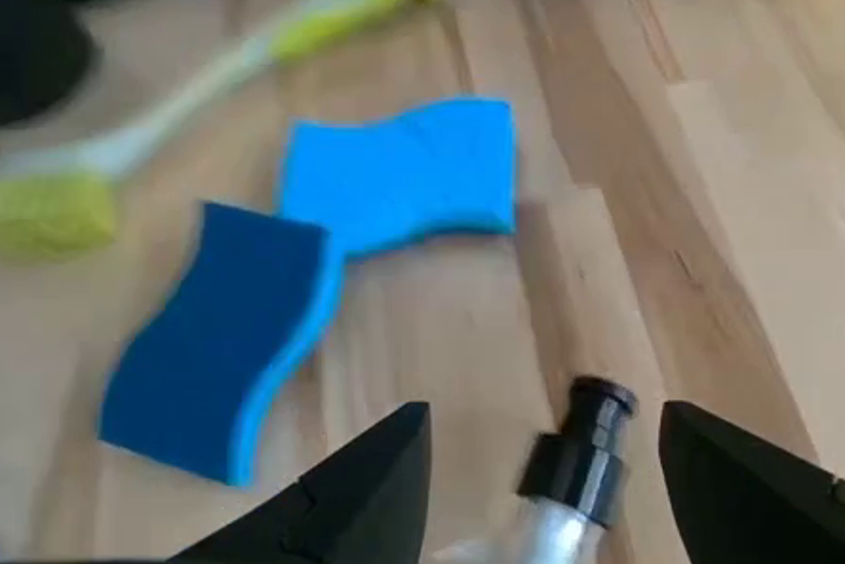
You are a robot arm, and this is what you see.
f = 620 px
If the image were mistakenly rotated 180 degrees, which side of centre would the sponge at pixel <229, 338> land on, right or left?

right

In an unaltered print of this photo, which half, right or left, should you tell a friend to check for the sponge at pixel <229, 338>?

left

